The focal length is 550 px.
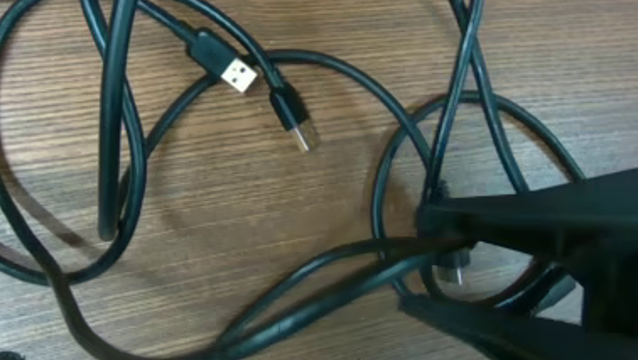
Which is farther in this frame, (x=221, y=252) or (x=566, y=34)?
(x=566, y=34)

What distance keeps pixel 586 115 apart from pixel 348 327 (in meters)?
0.18

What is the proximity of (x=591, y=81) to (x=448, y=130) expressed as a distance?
111mm

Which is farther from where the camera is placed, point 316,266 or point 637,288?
point 316,266

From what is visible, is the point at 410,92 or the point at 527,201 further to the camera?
the point at 410,92

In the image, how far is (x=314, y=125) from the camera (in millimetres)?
267

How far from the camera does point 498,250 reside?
29.4 cm

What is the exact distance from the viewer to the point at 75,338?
0.21m

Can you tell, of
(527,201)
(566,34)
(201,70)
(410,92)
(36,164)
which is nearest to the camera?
(527,201)

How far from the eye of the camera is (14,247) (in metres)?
0.23

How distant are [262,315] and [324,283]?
0.111ft

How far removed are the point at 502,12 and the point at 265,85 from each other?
13.8cm

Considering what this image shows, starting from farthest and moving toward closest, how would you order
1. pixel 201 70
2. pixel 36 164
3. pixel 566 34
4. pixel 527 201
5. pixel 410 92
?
pixel 566 34, pixel 410 92, pixel 201 70, pixel 36 164, pixel 527 201

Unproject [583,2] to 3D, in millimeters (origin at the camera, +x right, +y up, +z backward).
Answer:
(149, 100, -316)

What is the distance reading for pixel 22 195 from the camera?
0.749 feet

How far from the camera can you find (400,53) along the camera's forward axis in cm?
28.2

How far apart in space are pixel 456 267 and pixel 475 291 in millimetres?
19

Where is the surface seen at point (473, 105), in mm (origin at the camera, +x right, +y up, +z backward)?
(81, 39, -293)

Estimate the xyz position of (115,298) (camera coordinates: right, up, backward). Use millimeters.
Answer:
(-90, -52, -237)

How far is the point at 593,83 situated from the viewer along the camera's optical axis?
31.6 centimetres

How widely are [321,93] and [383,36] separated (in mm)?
45

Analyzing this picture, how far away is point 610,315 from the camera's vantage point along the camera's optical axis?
0.637 ft

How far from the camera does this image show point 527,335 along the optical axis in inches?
6.47
